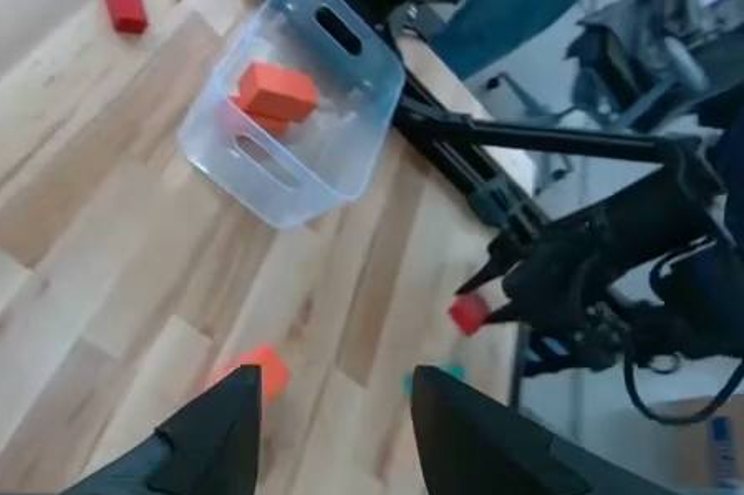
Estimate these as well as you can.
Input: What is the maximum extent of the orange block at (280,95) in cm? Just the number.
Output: 6.6
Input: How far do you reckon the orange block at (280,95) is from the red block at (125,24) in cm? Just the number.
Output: 13.2
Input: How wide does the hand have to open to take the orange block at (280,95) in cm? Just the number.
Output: 4.1
